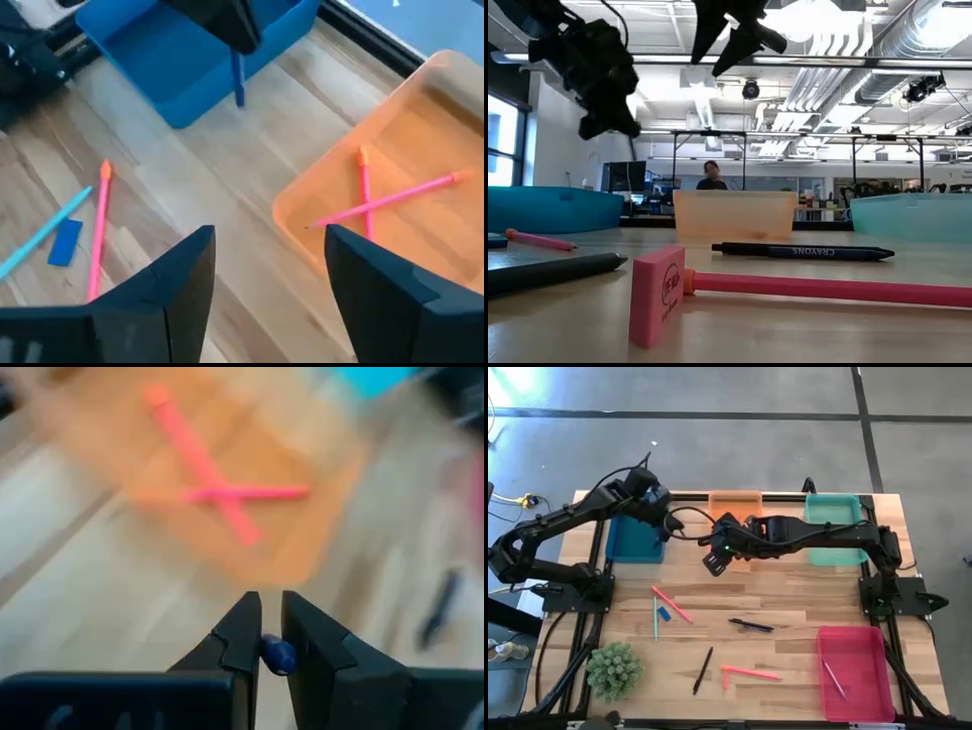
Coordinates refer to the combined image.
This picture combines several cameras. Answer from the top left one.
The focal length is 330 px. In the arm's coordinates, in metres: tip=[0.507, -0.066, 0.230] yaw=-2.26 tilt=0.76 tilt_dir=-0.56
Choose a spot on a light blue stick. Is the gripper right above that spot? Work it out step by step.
Light blue stick: pixel (41, 237)
Where the gripper would land: (282, 290)
Offset right in the picture ≈ -0.261 m
Offset up in the picture ≈ 0.054 m
Picture right, in the arm's axes = (cos(yaw), sin(yaw)) = (cos(-2.26), sin(-2.26)) = (-0.636, -0.772)
Picture up, in the arm's axes = (-sin(yaw), cos(yaw)) = (0.772, -0.636)
Move = offset right × picture right + offset up × picture up = -0.261 × (-0.636, -0.772) + 0.054 × (0.772, -0.636) = (0.208, 0.167) m
Goal = tip + move = (0.507, -0.066) + (0.208, 0.167) = (0.715, 0.101) m
Length of the move = √(0.208² + 0.167²) = 0.267 m
Lined up (within 0.02 m)? 0.267 ≥ 0.02, so no
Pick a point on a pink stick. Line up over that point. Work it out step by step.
Pink stick: pixel (100, 227)
Where the gripper would land: (282, 290)
Offset right in the picture ≈ -0.195 m
Offset up in the picture ≈ 0.066 m
Picture right, in the arm's axes = (cos(yaw), sin(yaw)) = (cos(-2.26), sin(-2.26)) = (-0.636, -0.772)
Picture up, in the arm's axes = (-sin(yaw), cos(yaw)) = (0.772, -0.636)
Move = offset right × picture right + offset up × picture up = -0.195 × (-0.636, -0.772) + 0.066 × (0.772, -0.636) = (0.175, 0.109) m
Goal = tip + move = (0.507, -0.066) + (0.175, 0.109) = (0.682, 0.043) m
Length of the move = √(0.175² + 0.109²) = 0.206 m
Lined up before the move (within 0.02 m)? 0.206 ≥ 0.02, so no
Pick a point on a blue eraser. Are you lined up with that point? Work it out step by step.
Blue eraser: pixel (66, 242)
Where the gripper would land: (282, 290)
Offset right in the picture ≈ -0.233 m
Offset up in the picture ≈ 0.049 m
Picture right, in the arm's axes = (cos(yaw), sin(yaw)) = (cos(-2.26), sin(-2.26)) = (-0.636, -0.772)
Picture up, in the arm's axes = (-sin(yaw), cos(yaw)) = (0.772, -0.636)
Move = offset right × picture right + offset up × picture up = -0.233 × (-0.636, -0.772) + 0.049 × (0.772, -0.636) = (0.186, 0.149) m
Goal = tip + move = (0.507, -0.066) + (0.186, 0.149) = (0.693, 0.083) m
Length of the move = √(0.186² + 0.149²) = 0.238 m
Lined up (within 0.02 m)? 0.238 ≥ 0.02, so no
